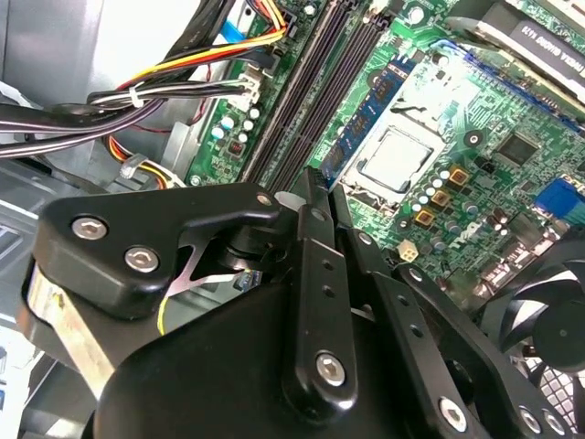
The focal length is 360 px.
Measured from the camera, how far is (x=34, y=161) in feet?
0.869

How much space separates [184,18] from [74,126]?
0.101 meters

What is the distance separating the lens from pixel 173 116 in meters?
0.251

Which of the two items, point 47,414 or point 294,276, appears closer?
point 294,276

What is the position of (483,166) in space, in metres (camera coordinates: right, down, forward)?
(0.128, -0.033, 0.240)

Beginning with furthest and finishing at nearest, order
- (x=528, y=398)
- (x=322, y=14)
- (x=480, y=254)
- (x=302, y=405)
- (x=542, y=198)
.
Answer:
(x=480, y=254) → (x=542, y=198) → (x=322, y=14) → (x=528, y=398) → (x=302, y=405)

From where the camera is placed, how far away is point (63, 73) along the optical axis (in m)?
0.243

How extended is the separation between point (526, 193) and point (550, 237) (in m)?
0.034

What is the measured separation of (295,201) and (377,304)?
0.187 feet

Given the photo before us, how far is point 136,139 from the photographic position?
25.9 cm

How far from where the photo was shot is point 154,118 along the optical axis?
254 mm

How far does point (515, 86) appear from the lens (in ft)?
0.647

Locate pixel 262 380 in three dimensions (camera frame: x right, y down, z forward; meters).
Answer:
(-0.005, 0.030, 0.065)

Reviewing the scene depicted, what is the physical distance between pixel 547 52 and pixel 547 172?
128mm

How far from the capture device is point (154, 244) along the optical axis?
3.13 inches

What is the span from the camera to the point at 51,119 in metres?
0.161

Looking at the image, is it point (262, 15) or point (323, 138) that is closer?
point (262, 15)

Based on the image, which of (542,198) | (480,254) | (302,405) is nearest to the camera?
(302,405)

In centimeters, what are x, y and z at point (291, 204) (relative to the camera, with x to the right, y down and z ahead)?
(0.0, -0.5, 13.8)

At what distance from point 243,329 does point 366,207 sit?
20.3 cm

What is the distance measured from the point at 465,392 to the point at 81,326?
93 mm

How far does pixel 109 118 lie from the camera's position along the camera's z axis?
0.593 feet

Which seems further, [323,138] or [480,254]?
[480,254]
